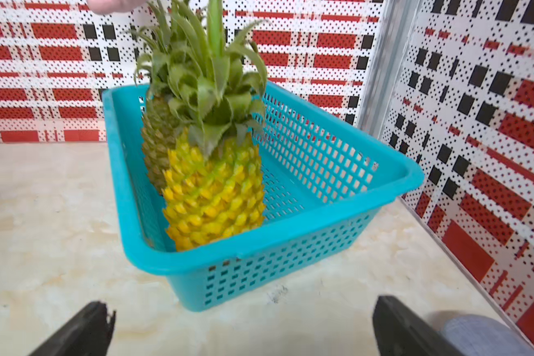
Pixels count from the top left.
From the tips of the fingers, how far is it to the basket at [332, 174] in inches? Digits only.
11.0

